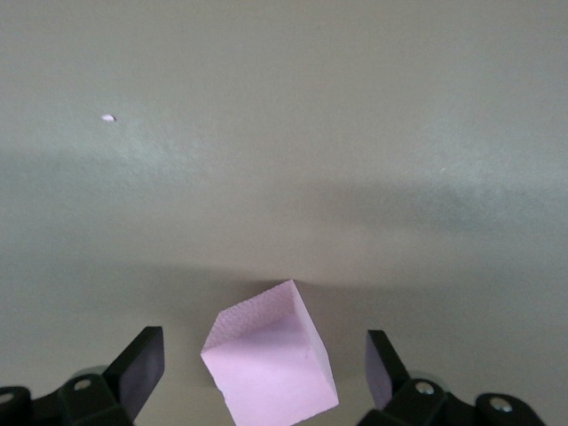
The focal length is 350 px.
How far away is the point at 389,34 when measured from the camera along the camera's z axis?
22.9 centimetres

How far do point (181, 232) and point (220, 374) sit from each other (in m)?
0.101

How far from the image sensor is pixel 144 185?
0.242m

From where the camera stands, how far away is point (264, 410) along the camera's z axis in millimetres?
196

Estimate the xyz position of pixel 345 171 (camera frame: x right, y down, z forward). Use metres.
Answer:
(0.041, -0.031, 0.239)

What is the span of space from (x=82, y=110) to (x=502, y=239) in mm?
309

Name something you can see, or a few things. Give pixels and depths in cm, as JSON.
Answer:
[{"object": "loose pink cube", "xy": [271, 356], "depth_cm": 19.2}]

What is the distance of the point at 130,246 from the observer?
9.72 inches

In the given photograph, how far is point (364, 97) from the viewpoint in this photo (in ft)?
0.767

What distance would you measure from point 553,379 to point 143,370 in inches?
11.39

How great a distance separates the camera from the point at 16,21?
9.08 inches

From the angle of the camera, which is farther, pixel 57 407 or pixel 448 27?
pixel 448 27

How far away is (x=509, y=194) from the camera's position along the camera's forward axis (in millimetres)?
240

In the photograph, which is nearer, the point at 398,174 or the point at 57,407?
the point at 57,407

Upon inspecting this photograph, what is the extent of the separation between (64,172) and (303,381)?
8.42 inches

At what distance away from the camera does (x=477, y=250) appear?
0.245 metres

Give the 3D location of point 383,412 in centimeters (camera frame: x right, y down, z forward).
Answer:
(2.5, 5.1, 8.9)

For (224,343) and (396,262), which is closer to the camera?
(224,343)
